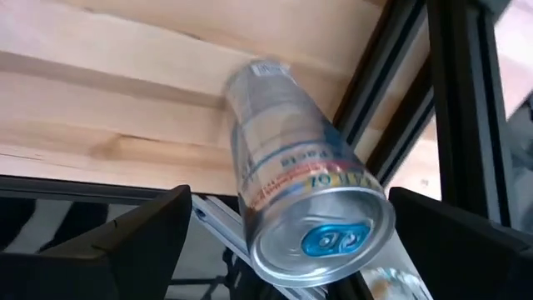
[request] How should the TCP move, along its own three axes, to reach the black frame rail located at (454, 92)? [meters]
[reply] 0.076 m right; 0.037 m up; 0.033 m forward.
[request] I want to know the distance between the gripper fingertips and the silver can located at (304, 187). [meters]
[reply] Roughly 0.022 m.
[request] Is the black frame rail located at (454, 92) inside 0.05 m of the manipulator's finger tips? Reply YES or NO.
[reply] NO.
